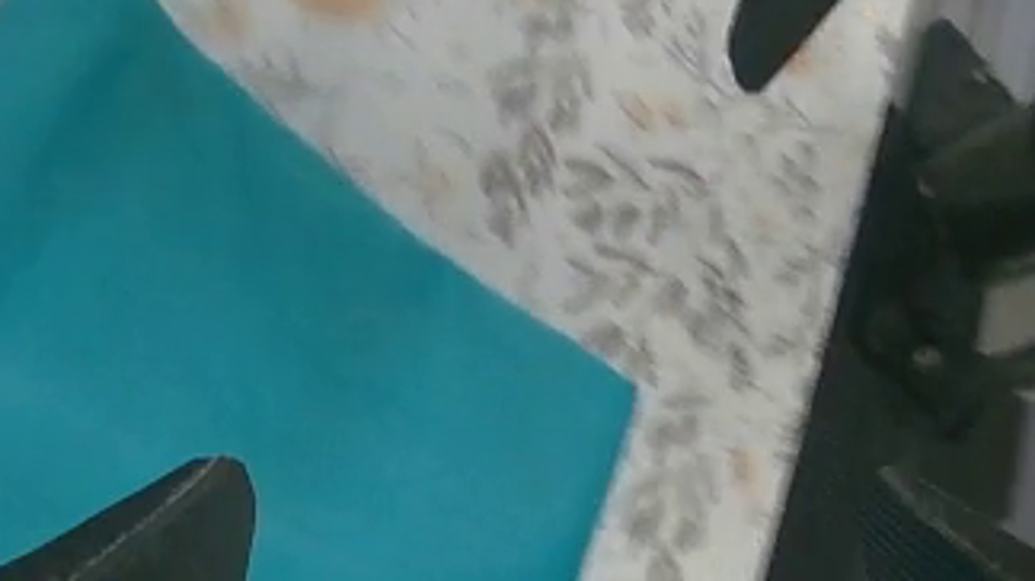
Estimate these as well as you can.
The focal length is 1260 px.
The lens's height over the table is 11.3 inches.
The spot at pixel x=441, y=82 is 0.0 inches above the table.
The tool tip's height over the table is 6.8 inches.
